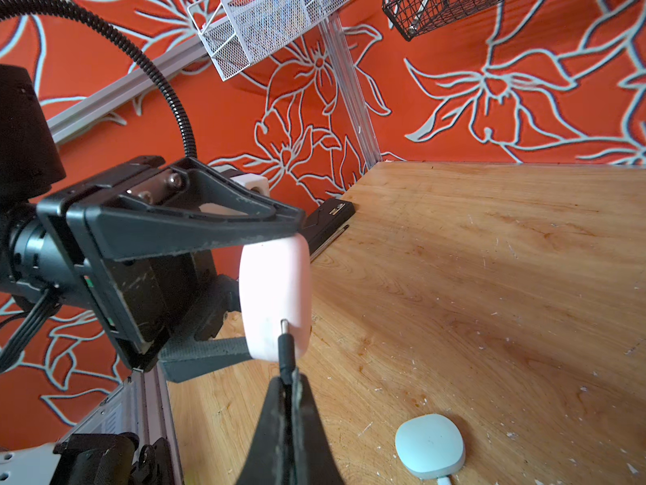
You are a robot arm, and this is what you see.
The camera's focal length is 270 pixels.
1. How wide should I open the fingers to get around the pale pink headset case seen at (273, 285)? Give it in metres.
approximately 0.030 metres
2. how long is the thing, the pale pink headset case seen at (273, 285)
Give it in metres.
approximately 0.049 metres
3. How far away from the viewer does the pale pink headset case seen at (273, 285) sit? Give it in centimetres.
approximately 11.0 centimetres
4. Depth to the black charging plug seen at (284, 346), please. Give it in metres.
approximately 0.102 metres
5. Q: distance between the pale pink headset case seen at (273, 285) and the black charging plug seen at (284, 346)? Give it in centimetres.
approximately 2.2 centimetres
